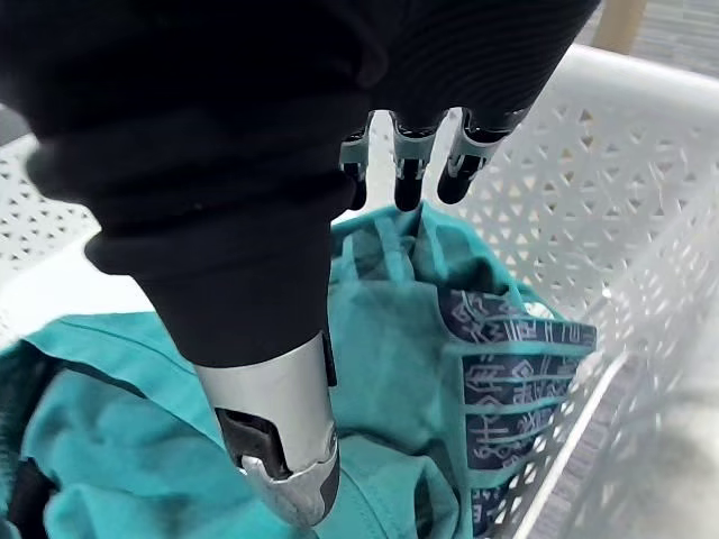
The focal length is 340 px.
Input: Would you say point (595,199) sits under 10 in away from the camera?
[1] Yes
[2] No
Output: 1
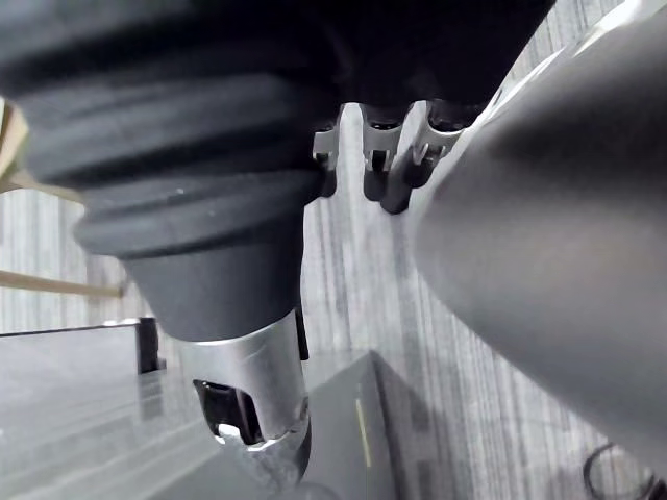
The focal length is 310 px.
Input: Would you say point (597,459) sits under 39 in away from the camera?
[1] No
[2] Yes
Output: 2
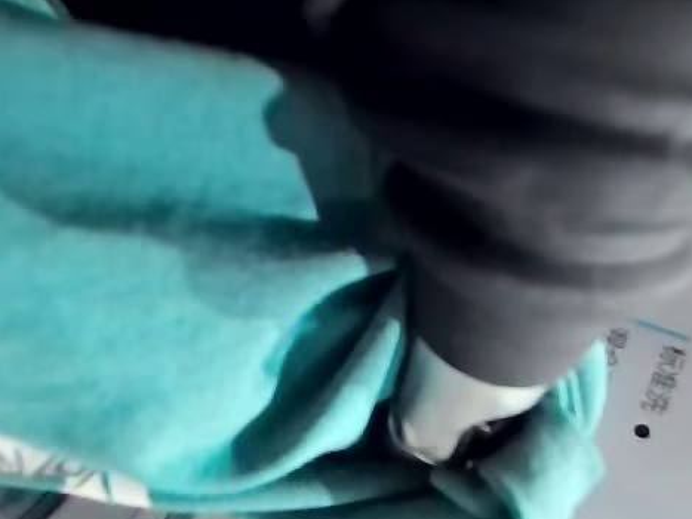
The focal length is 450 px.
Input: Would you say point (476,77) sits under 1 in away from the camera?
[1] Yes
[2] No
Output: 2
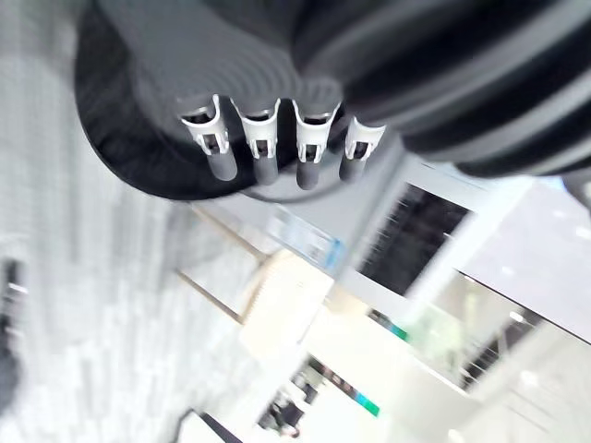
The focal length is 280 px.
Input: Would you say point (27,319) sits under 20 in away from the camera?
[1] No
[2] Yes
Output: 1
